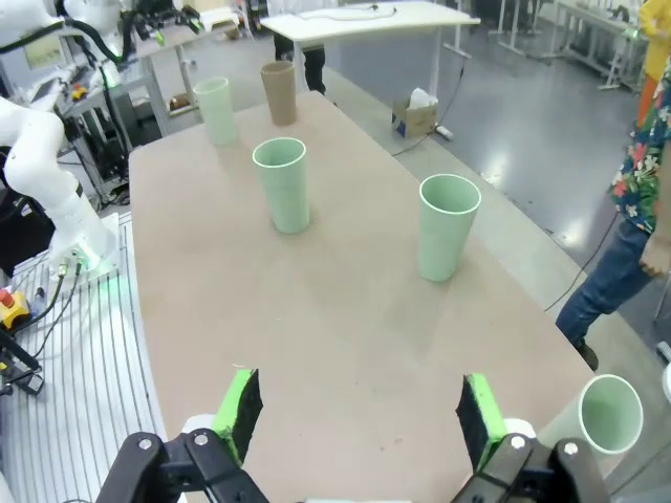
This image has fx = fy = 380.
If a cloth were dragged sideways across the view toward the left, which would be the final one it met, the corner green cup located at 280,168 or the mint cup located at 451,198?
Answer:
the corner green cup
If the mint cup located at 451,198 slid into the tan cup located at 278,78, which way would the tan cup located at 278,78 get knocked from the camera's view, left or right?
Answer:
left
If you index the photo as a matrix with rows counted from the top, does the mint cup located at 451,198 sit in an earlier row than the tan cup located at 278,78?
Answer:
no
